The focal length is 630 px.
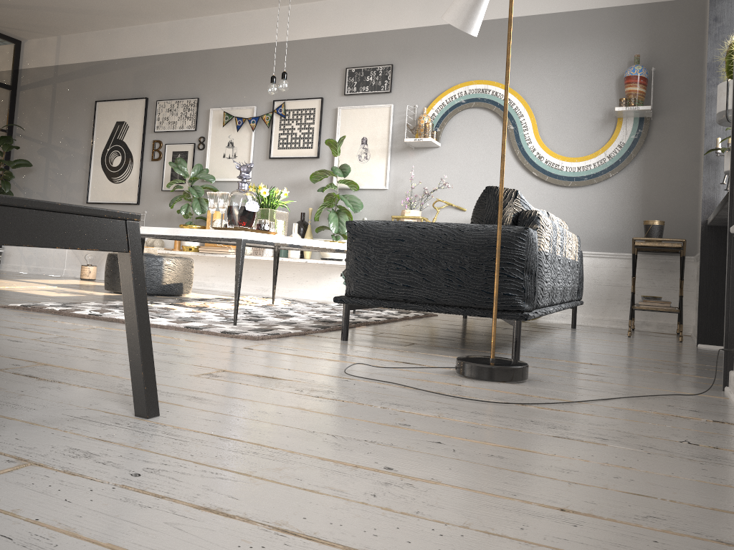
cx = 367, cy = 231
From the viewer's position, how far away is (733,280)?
7.56 feet

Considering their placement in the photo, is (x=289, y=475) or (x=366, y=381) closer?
(x=289, y=475)

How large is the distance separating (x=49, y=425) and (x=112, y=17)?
6940 mm

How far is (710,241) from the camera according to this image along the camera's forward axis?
12.9 feet

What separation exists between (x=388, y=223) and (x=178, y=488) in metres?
2.08

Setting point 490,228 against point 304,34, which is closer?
point 490,228

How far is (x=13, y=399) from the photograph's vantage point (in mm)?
1497

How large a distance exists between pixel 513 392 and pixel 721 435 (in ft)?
1.95

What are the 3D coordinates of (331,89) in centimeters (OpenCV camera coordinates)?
(-35, -141, 627)

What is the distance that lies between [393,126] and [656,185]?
91.8 inches

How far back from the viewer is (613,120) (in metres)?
5.15

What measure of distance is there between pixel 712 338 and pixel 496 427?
297cm

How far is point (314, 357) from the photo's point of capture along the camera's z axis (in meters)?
2.48

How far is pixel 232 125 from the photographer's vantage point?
6.72m

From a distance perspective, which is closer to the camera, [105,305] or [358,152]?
[105,305]

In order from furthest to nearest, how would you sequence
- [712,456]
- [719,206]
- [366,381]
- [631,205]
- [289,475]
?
[631,205]
[719,206]
[366,381]
[712,456]
[289,475]

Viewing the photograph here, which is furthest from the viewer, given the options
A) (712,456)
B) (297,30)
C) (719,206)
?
(297,30)

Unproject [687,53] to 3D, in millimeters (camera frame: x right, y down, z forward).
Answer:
(2507, -1395, 4957)

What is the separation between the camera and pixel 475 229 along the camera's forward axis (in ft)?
9.23

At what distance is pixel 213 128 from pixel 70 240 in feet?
18.9

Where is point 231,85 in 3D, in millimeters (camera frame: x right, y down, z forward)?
(-1456, -1567, 6796)

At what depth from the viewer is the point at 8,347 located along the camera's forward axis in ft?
7.36

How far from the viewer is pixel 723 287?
12.7 ft
